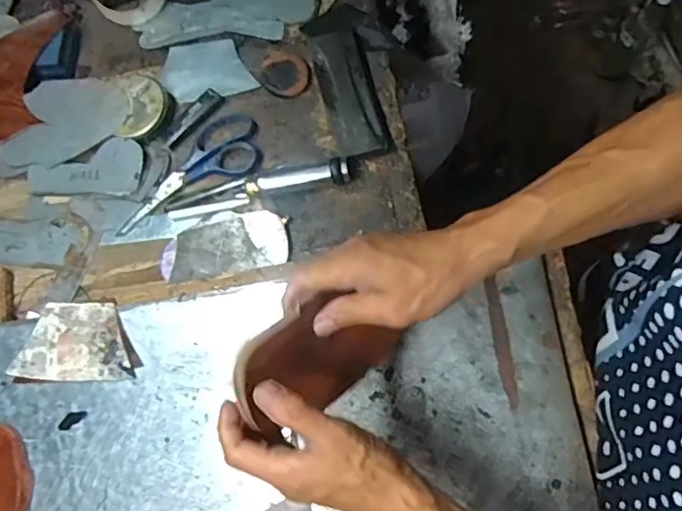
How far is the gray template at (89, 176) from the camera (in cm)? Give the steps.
Edges: (28, 170), (142, 173)
True size ≈ 12.3 cm
Size in pixels = √((142 − 28)² + (173 − 170)²) = 114 px
Focal length ≈ 560 px
Distance from the camera = focal length × true size ÷ size in pixels = 560 × 12.3 ÷ 114 = 60.4 cm
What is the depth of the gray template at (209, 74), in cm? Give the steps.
Edges: (159, 80), (246, 67)
True size ≈ 9.9 cm
Size in pixels = √((246 − 159)² + (80 − 67)²) = 88 px
Distance from the camera = focal length × true size ÷ size in pixels = 560 × 9.9 ÷ 88 = 63.0 cm
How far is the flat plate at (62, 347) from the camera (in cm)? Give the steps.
Edges: (6, 370), (134, 370)
True size ≈ 12.3 cm
Size in pixels = 134 − 6 = 128 px
Distance from the camera = focal length × true size ÷ size in pixels = 560 × 12.3 ÷ 128 = 53.8 cm
